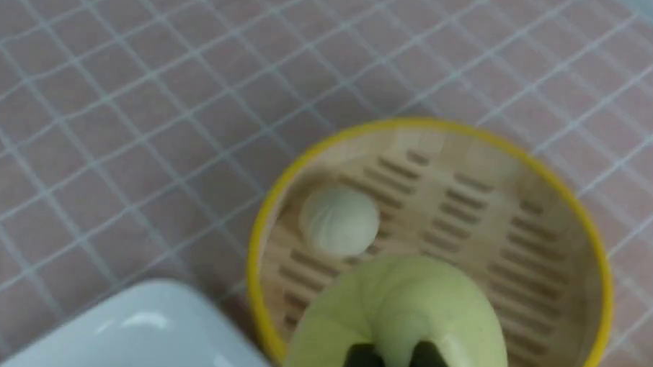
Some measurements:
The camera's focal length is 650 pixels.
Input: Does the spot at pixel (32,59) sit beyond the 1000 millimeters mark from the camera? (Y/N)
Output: N
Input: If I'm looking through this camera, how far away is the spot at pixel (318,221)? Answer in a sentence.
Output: It's about 413 millimeters away.
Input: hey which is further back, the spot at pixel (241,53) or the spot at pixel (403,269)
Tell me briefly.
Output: Looks like the spot at pixel (241,53).
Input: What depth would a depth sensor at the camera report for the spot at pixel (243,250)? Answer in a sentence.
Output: The camera is 464 millimeters from the spot at pixel (243,250).
